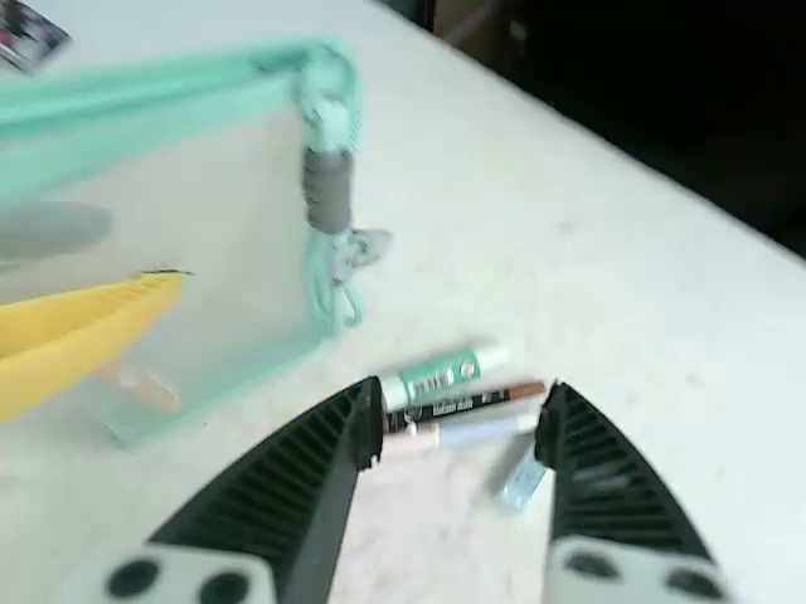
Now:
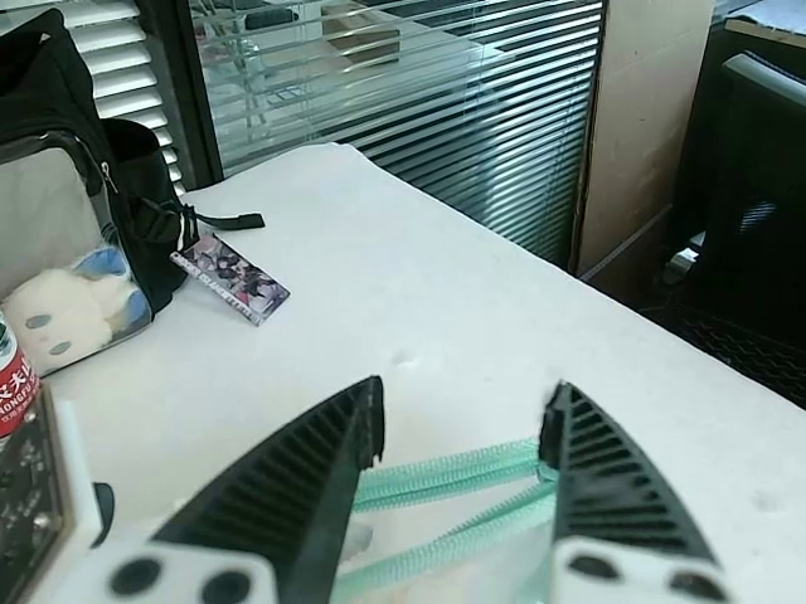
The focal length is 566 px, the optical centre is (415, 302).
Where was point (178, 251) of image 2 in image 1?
out of view
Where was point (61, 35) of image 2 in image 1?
out of view
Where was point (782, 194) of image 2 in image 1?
out of view
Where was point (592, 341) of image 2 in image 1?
[430, 85]
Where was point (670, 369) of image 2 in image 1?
[504, 113]
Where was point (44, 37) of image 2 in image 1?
out of view
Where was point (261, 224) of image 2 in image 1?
out of view
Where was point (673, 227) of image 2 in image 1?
out of view
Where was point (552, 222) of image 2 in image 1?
out of view
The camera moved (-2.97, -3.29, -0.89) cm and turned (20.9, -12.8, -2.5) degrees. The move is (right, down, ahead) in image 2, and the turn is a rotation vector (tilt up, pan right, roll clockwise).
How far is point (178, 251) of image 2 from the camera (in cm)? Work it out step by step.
Match in image 1: out of view, so can't triangulate
Depth by eye ≈ 49.9 cm
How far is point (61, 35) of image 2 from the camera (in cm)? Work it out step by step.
Match in image 1: out of view, so can't triangulate
Depth by eye ≈ 41.2 cm
